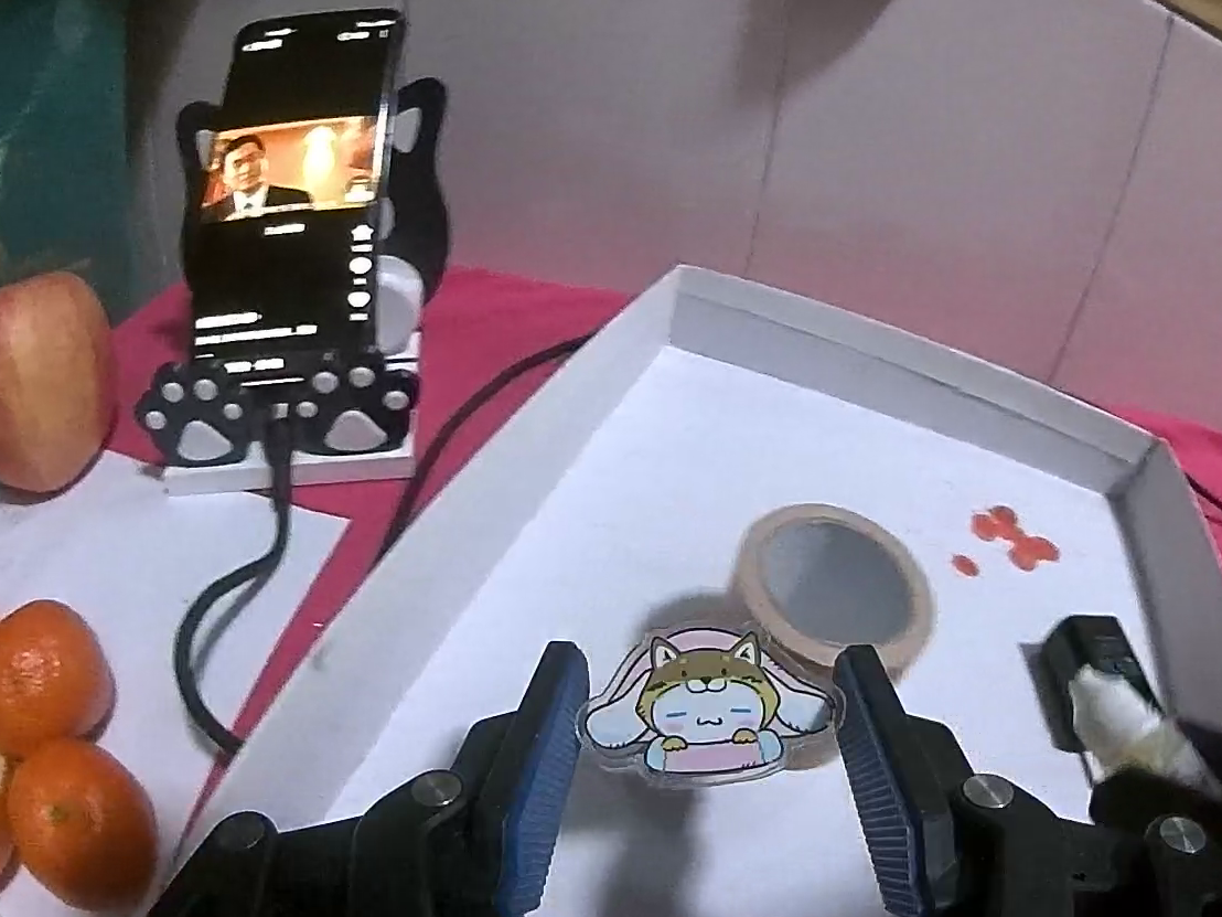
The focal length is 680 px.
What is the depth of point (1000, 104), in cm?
27.5
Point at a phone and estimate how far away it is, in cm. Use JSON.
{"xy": [298, 200], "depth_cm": 19.2}
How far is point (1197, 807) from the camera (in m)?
0.090
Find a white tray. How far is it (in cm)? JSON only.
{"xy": [891, 343], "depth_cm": 29.3}
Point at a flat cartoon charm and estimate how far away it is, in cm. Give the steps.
Position in the image: (706, 713)
Edge pixels: (589, 706), (833, 706)
Span in the image = 833 - 589 = 244 px
Actual span ≈ 4.1 cm
Depth = focal length · actual span / span in the image = 680 · 4.1 / 244 = 11.4 cm
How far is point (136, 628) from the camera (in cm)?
15.1
